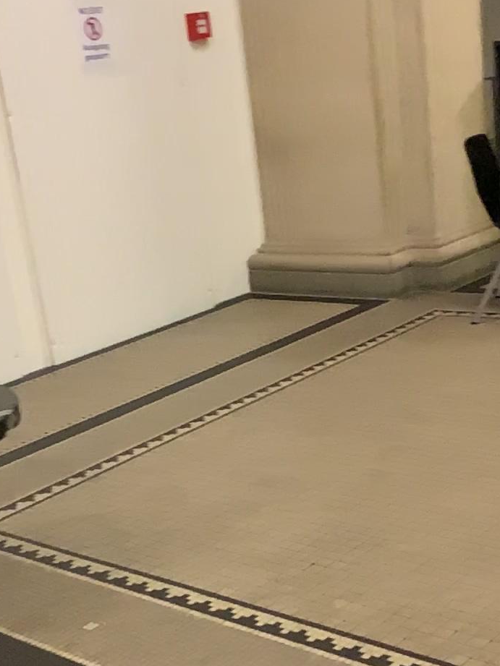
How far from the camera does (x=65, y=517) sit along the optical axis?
369cm

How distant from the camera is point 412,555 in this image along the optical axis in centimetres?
314

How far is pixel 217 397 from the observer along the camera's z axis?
4786mm

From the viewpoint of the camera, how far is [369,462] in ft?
12.7

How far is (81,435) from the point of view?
448cm

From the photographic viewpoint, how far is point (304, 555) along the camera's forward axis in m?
3.22

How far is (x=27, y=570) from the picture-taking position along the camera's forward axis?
333 centimetres
